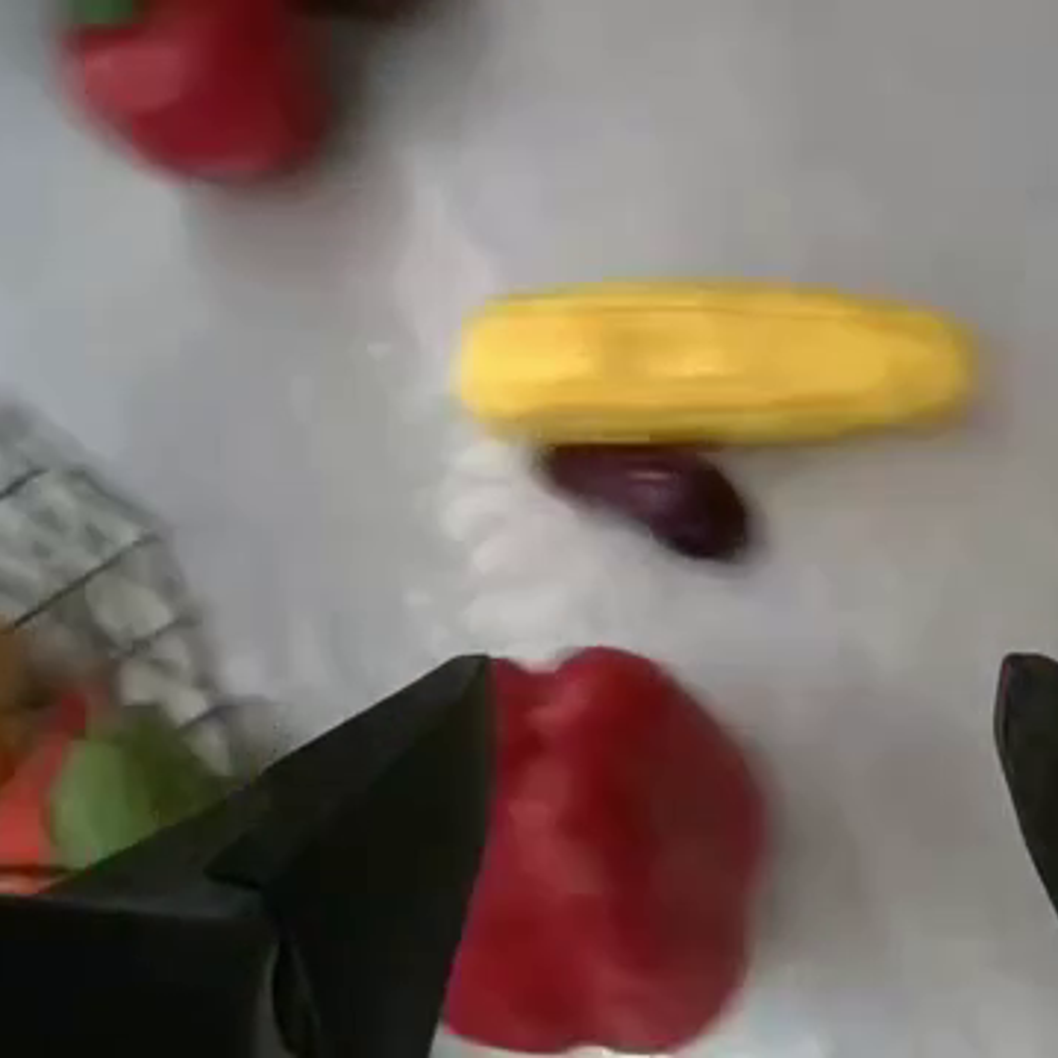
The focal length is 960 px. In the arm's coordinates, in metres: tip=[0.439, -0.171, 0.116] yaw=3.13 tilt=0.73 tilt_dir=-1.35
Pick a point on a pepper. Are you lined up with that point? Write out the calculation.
Pepper: at (601, 853)
Where the gripper would land, going straight down: (808, 796)
Offset right in the image ≈ -0.028 m
Offset up in the image ≈ -0.015 m
Image right, in the arm's axes = (cos(yaw), sin(yaw)) = (cos(3.13), sin(3.13)) = (-1.000, 0.012)
Image up, in the arm's axes = (-sin(yaw), cos(yaw)) = (-0.012, -1.000)
Move = offset right * image right + offset up * image up = -0.028 * (-1.000, 0.012) + (-0.015) * (-0.012, -1.000) = (0.028, 0.015) m
Target = tip + move = (0.439, -0.171) + (0.028, 0.015) = (0.467, -0.156) m
Distance to move = sqrt(0.028^2 + 0.015^2) = 0.032 m
Lined up (within 0.02 m)? 0.032 >= 0.02, so no
